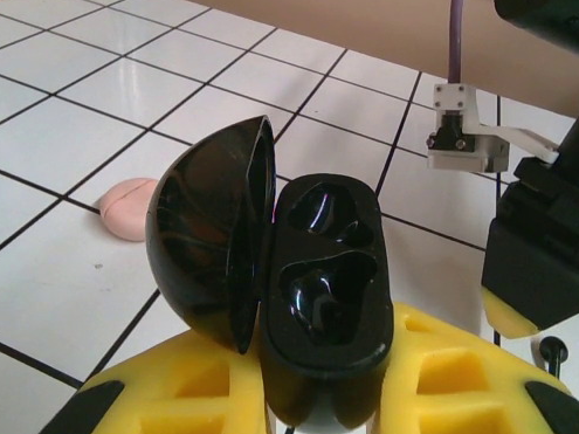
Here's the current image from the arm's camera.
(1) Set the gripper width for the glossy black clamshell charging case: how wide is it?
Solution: around 0.044 meters
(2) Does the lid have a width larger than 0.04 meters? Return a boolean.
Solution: false
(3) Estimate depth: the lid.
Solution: around 0.067 meters
